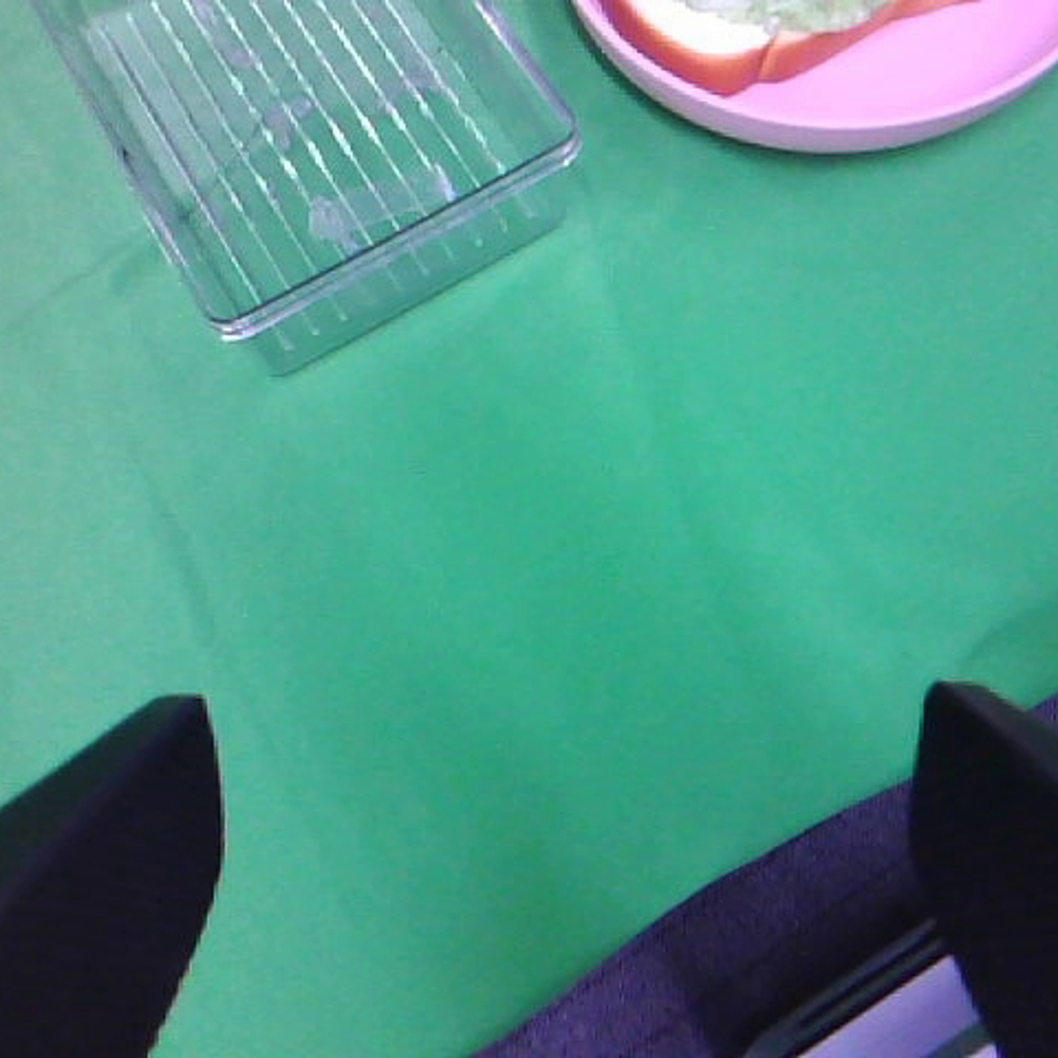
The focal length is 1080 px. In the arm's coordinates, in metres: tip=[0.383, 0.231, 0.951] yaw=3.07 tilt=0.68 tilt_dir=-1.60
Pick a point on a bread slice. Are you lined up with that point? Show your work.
Bread slice: at (706, 49)
Spot straight below the gripper: (571, 813)
Offset right in the image ≈ 0.047 m
Offset up in the image ≈ 0.262 m
Image right, in the arm's axes = (cos(yaw), sin(yaw)) = (cos(3.07), sin(3.07)) = (-0.997, 0.072)
Image up, in the arm's axes = (-sin(yaw), cos(yaw)) = (-0.072, -0.997)
Move = offset right * image right + offset up * image up = 0.047 * (-0.997, 0.072) + 0.262 * (-0.072, -0.997) = (-0.066, -0.258) m
Target = tip + move = (0.383, 0.231) + (-0.066, -0.258) = (0.317, -0.027) m
Length of the move = sqrt((-0.066)^2 + (-0.258)^2) = 0.266 m
Lined up (within 0.02 m)? 0.266 >= 0.02, so no
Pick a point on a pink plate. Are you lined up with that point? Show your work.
Pink plate: at (935, 71)
Spot straight below the gripper: (571, 813)
Offset right in the image ≈ 0.134 m
Offset up in the image ≈ 0.265 m
Image right, in the arm's axes = (cos(yaw), sin(yaw)) = (cos(3.07), sin(3.07)) = (-0.997, 0.072)
Image up, in the arm's axes = (-sin(yaw), cos(yaw)) = (-0.072, -0.997)
Move = offset right * image right + offset up * image up = 0.134 * (-0.997, 0.072) + 0.265 * (-0.072, -0.997) = (-0.153, -0.255) m
Target = tip + move = (0.383, 0.231) + (-0.153, -0.255) = (0.230, -0.024) m
Length of the move = sqrt((-0.153)^2 + (-0.255)^2) = 0.297 m
Lined up (within 0.02 m)? 0.297 >= 0.02, so no
